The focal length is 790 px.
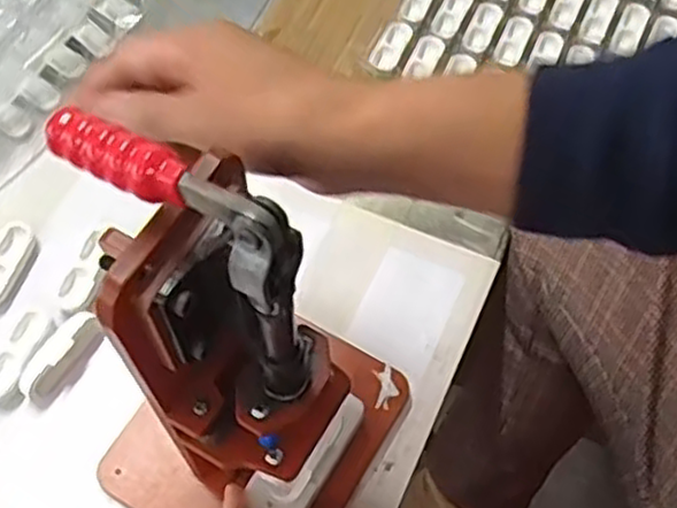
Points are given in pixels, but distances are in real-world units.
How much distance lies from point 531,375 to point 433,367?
9.9 cm

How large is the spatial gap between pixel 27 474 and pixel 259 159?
28.2cm

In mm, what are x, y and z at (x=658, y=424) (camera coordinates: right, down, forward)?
(187, 100, 464)

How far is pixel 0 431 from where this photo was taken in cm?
49.5

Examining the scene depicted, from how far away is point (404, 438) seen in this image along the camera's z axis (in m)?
0.494

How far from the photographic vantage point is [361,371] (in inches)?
19.99

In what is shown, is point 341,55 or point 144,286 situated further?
point 341,55

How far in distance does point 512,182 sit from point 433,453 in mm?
410

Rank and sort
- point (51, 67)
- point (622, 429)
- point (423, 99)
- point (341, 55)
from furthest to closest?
point (341, 55) > point (51, 67) > point (622, 429) > point (423, 99)

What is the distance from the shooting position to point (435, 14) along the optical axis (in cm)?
75.6

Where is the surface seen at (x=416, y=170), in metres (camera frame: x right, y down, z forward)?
(0.032, -0.034, 0.331)

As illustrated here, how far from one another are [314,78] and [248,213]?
102 mm

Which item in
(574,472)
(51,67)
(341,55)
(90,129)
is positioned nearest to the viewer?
(90,129)

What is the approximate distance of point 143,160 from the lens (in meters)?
0.265

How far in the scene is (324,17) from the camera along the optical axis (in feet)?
2.423

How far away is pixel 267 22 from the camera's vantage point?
74.2 centimetres

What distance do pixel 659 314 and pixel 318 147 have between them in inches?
10.17

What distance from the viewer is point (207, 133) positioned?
33.6 cm

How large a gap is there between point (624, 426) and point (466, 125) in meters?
0.266

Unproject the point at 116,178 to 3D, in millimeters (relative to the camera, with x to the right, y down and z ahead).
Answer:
(-75, -25, 269)

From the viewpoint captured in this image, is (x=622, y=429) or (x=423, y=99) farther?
(x=622, y=429)

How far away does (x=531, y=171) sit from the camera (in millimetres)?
327

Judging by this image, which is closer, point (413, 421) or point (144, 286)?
point (144, 286)
